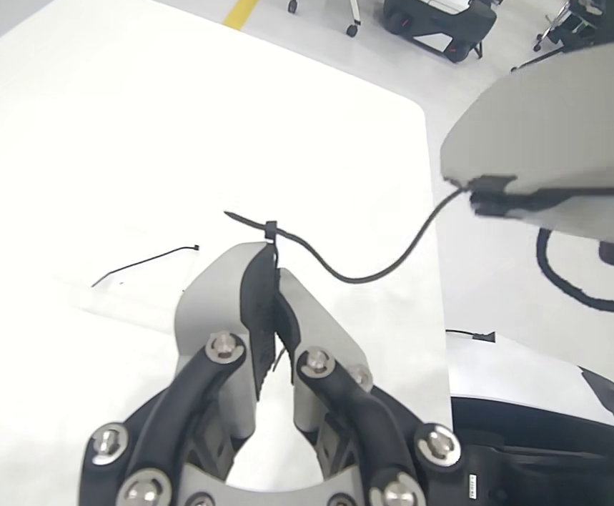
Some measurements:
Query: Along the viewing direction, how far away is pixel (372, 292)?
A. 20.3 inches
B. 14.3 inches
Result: B
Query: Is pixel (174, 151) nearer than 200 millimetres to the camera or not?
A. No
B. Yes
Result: A
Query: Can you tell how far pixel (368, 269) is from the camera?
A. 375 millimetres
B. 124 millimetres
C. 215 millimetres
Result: A
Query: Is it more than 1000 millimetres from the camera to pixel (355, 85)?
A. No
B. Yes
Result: A
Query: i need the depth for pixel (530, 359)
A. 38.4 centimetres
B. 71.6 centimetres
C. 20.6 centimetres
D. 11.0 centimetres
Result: B
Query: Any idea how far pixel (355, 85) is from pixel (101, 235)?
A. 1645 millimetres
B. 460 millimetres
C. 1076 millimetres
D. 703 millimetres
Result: B
